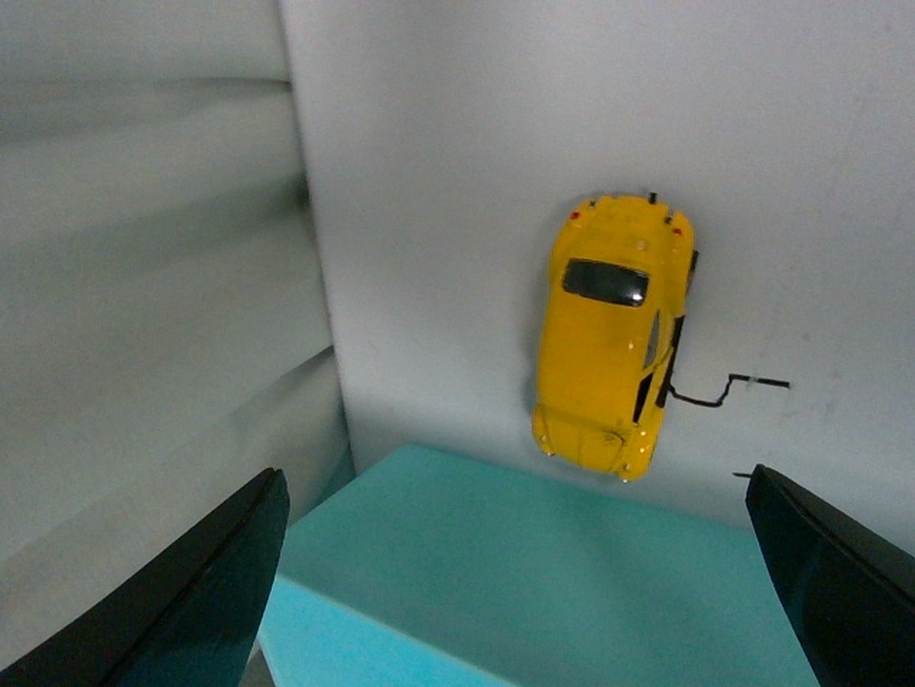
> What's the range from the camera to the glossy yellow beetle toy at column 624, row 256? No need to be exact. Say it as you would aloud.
One hundred seventy-eight millimetres.
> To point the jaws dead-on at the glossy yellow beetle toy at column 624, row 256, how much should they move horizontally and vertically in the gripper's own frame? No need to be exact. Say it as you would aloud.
Right by forty-three millimetres, up by six millimetres.
